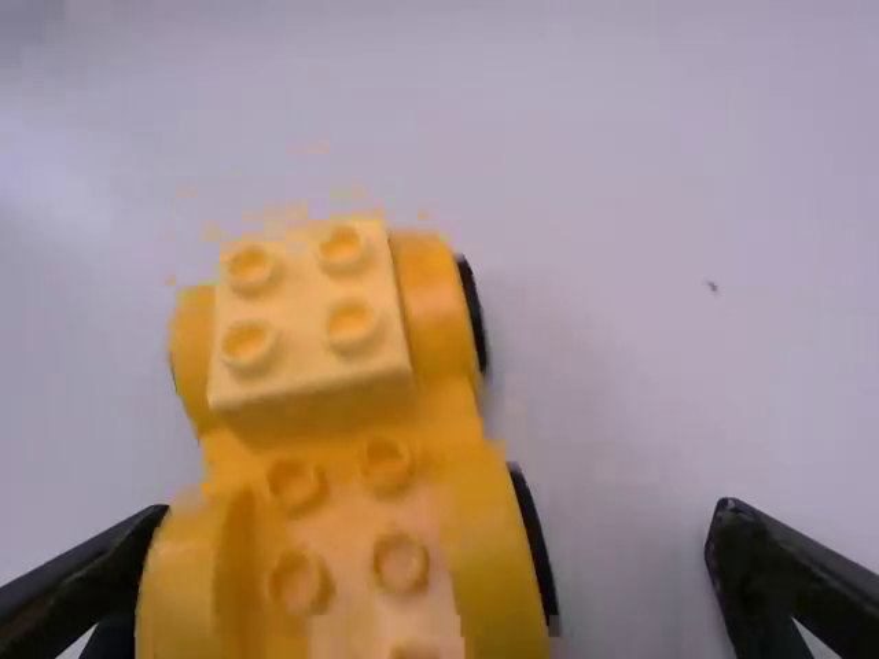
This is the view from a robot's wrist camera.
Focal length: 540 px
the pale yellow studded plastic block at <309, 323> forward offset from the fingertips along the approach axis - 0.3 in
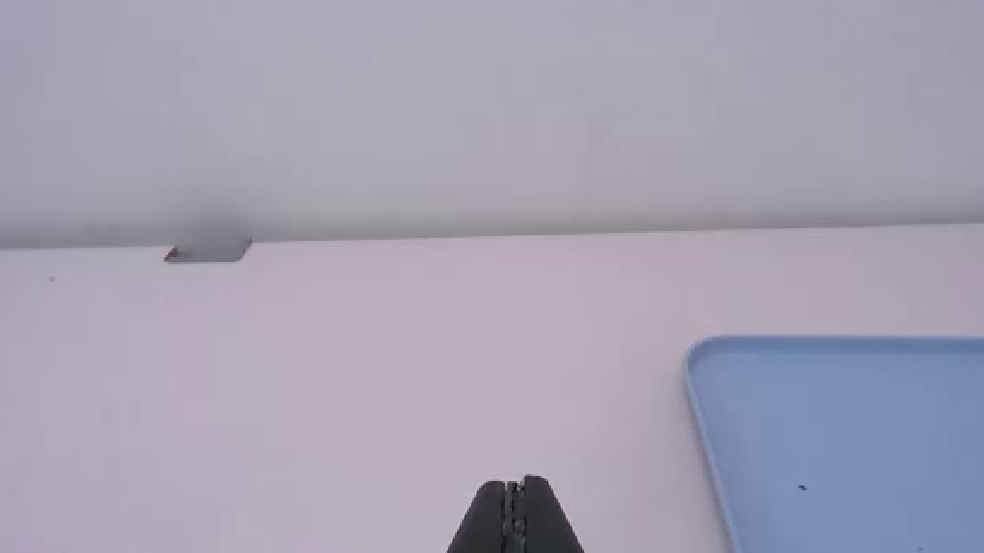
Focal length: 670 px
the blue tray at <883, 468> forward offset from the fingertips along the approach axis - 7.9 in
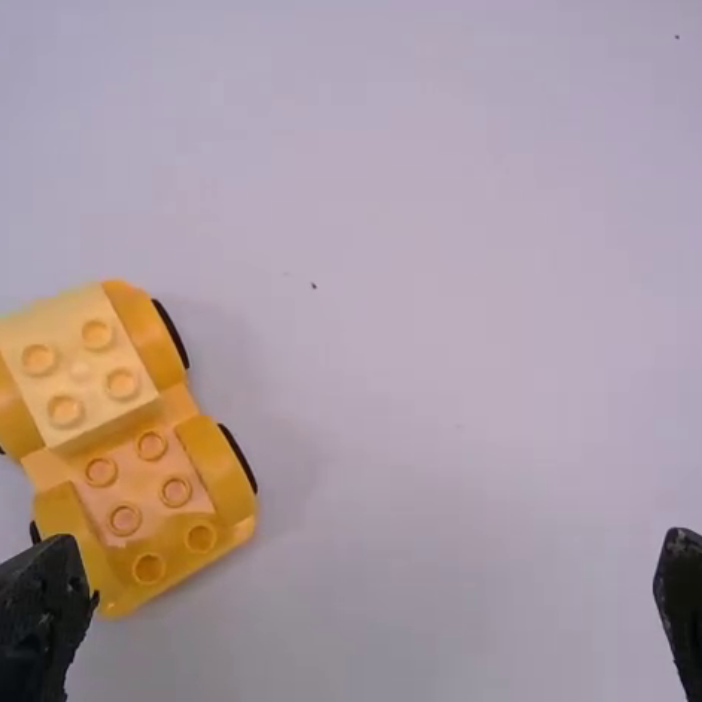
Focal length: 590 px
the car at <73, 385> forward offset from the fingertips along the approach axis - 2.7 in
